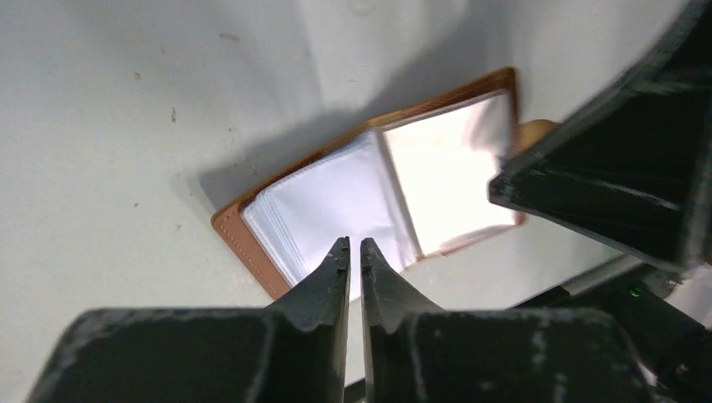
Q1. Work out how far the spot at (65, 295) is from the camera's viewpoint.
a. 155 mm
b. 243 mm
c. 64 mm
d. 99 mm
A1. a. 155 mm

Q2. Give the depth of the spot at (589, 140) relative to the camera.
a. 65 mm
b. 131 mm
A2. b. 131 mm

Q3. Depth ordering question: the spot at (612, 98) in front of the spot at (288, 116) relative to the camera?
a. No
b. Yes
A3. b. Yes

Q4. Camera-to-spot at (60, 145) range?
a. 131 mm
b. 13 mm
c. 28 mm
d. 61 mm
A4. a. 131 mm

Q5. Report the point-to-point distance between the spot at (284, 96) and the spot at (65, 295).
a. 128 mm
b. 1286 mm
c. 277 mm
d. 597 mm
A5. a. 128 mm

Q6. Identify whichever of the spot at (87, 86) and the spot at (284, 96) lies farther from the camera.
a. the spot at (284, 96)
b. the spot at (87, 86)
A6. a. the spot at (284, 96)

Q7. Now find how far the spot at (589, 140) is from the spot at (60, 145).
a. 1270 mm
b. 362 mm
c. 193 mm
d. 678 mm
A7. c. 193 mm

